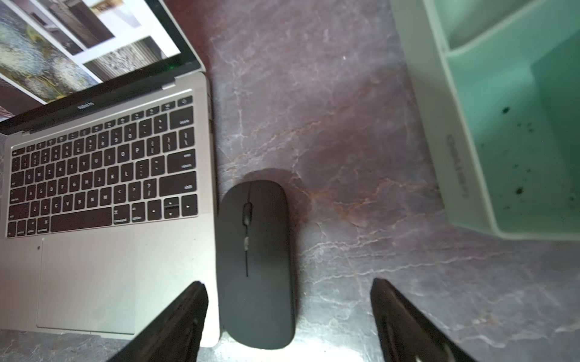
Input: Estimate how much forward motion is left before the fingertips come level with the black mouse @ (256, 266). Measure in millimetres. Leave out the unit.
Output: 44
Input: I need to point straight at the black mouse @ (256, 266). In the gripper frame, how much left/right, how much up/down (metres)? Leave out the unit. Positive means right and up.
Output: [-0.024, -0.034]
